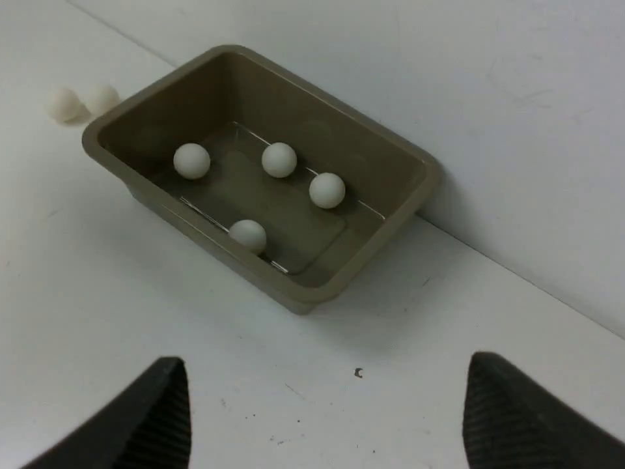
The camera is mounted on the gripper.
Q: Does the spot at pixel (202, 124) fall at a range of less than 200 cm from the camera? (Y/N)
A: Y
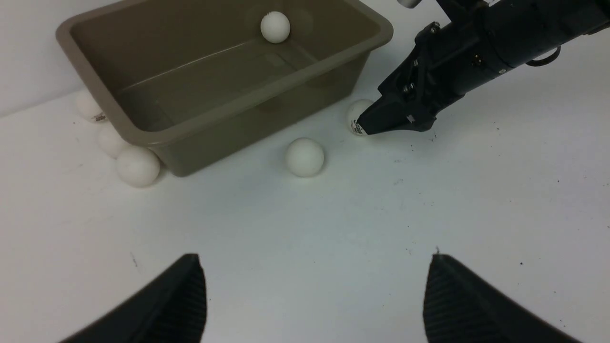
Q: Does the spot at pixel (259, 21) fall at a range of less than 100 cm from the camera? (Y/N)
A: Y
